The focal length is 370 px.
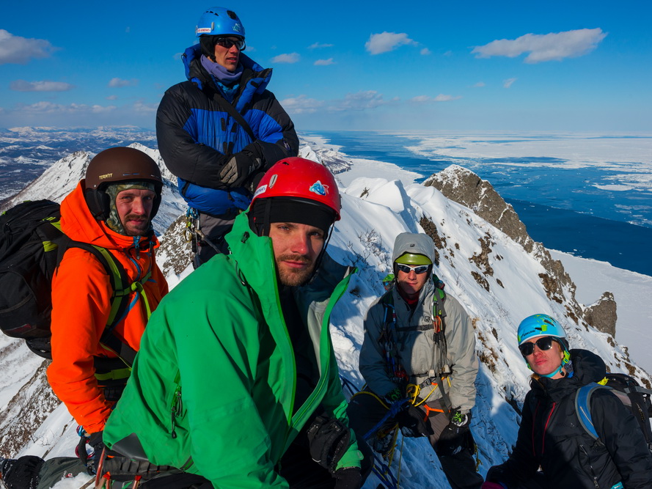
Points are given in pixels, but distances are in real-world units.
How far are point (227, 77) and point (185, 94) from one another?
21.2 inches

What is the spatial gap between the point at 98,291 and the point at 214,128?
242 centimetres

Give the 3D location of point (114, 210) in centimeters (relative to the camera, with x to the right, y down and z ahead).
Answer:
(-190, -30, 339)

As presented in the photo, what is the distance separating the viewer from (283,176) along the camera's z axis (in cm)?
250

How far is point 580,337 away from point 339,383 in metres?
24.1

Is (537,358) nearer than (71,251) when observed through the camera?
No

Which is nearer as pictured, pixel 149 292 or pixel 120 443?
pixel 120 443

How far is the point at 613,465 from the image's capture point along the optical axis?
3749 mm

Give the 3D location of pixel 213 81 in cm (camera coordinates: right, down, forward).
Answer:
(-135, -198, 451)

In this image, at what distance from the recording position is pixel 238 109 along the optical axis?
4714 millimetres

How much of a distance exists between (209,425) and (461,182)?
38.8 meters

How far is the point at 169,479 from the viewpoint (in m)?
2.54

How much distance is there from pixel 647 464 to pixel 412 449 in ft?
8.77

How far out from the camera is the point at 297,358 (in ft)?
9.23

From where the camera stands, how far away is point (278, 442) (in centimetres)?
244

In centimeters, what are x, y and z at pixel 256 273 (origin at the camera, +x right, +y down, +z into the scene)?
(-40, 16, 214)

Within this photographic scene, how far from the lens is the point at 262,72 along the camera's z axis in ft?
15.3

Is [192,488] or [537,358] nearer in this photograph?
[192,488]

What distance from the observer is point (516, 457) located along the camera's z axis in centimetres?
447

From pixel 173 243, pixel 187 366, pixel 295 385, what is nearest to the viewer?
pixel 187 366

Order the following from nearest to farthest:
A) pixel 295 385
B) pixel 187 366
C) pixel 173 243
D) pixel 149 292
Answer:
pixel 187 366
pixel 295 385
pixel 149 292
pixel 173 243

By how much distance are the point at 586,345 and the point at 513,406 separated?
526 inches

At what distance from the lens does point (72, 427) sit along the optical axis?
5547mm
